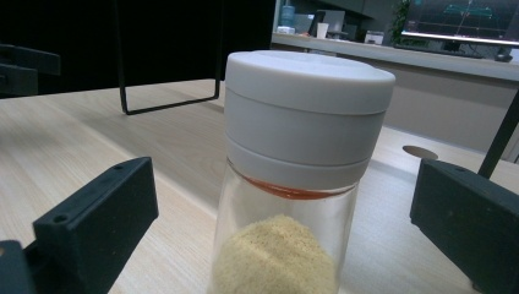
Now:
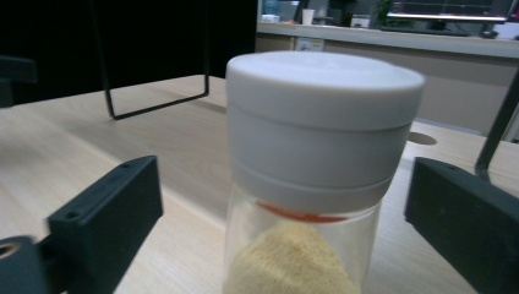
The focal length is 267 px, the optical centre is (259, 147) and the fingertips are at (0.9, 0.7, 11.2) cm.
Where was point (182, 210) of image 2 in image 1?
[183, 200]
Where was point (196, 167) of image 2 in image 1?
[200, 163]
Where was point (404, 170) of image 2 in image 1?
[404, 183]
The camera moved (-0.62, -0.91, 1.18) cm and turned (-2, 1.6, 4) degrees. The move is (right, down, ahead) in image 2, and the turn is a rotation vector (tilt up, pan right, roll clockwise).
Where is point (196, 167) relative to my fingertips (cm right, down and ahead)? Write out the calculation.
Match in image 1: (200, 163)
Lens distortion: small
With the camera's turn undone = (200, 163) rotated by (2, -1.6, -4) degrees = (193, 158)
Disparity in y = 158 - 167 = -9 px, too small to triangulate
Estimated depth: about 29.0 cm
Right of the camera = (x - centre x) * depth / focal length = (196 - 259) * 29.0 / 267 = -6.8 cm
Down from the camera = (y - centre y) * depth / focal length = (167 - 147) * 29.0 / 267 = 2.2 cm
From the fingertips = (right, down, depth) - fingertips = (-6.8, 2.2, 29.0) - (0.9, 0.7, 11.2) = (-7.7, 1.5, 17.8) cm
Would the fingertips close on that exact spot? no
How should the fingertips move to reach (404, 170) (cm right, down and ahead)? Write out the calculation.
Match in image 1: (404, 183)
Lens distortion: small
With the camera's turn undone = (404, 183) rotated by (2, -1.6, -4) degrees = (396, 163)
Disparity in x = 396 - 404 = -8 px, too small to triangulate
Estimated depth: about 30.7 cm
Right of the camera: about 16.8 cm
Down from the camera: about 2.8 cm
From the fingertips = (right, down, depth) - fingertips = (16.8, 2.8, 30.7) - (0.9, 0.7, 11.2) = (15.9, 2.1, 19.5) cm
Would the fingertips close on that exact spot? no
